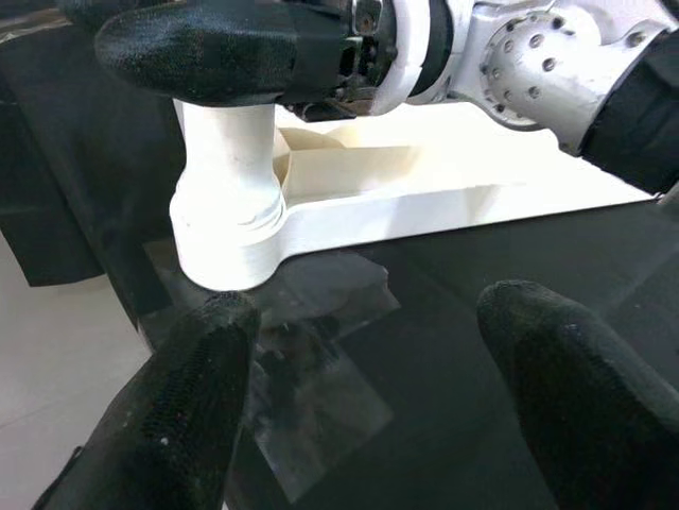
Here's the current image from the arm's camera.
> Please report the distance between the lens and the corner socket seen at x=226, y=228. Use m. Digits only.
0.215
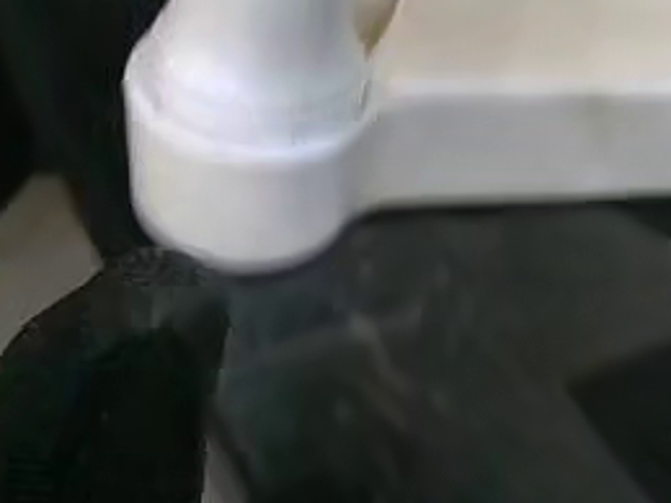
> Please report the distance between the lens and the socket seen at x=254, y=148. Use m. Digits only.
0.218
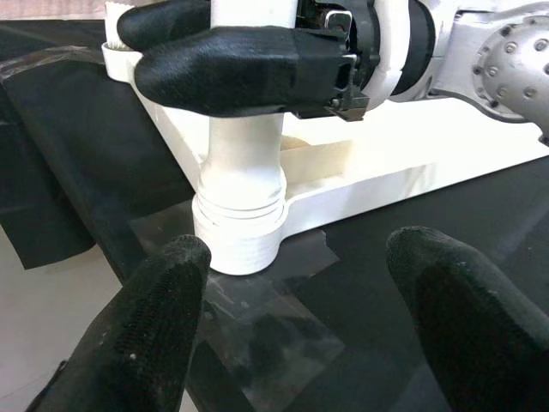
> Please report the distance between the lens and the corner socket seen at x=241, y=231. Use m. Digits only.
0.193
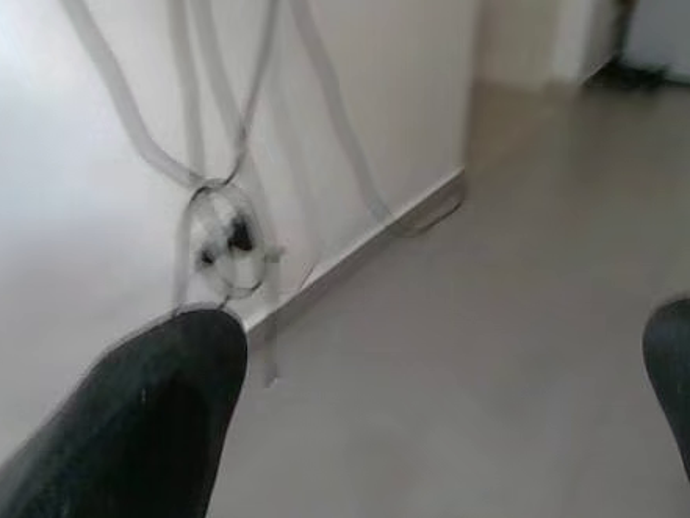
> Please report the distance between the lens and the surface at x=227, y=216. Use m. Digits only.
1.039
